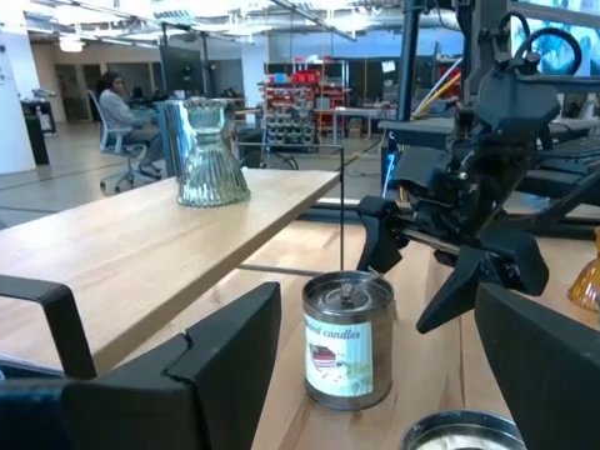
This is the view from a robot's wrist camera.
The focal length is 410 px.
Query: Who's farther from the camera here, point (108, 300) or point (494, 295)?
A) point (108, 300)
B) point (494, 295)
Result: A
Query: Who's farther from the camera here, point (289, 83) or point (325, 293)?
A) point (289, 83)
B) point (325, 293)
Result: A
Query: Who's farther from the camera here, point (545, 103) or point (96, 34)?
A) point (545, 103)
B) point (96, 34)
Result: B
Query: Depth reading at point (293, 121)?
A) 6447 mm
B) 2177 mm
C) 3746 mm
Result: C
